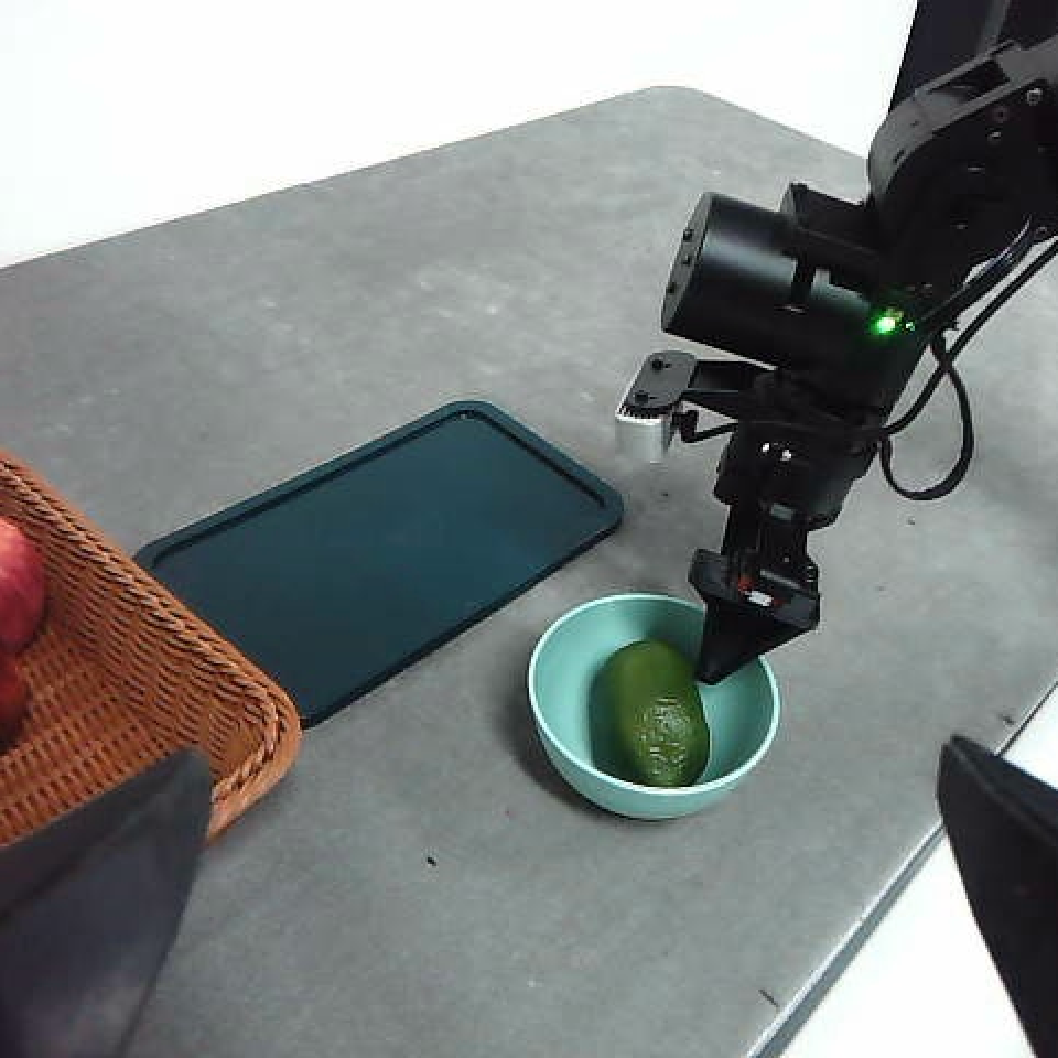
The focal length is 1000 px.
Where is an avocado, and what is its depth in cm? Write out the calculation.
Location: (653, 706)
Opposite edges: (607, 725), (699, 704)
Size in the image = √((699 - 607)² + (725 - 704)²) = 94 px
Physical size ≈ 4.7 cm
Distance = focal length · physical size / size in the image = 1000 · 4.7 / 94 = 50.0 cm
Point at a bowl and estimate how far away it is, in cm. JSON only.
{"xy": [589, 633], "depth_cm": 52.1}
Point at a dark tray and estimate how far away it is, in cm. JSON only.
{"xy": [338, 574], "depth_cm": 58.7}
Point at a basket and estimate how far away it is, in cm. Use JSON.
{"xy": [133, 682], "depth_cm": 49.4}
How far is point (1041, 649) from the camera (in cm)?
59.6
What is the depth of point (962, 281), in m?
0.398
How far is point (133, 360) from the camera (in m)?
0.736
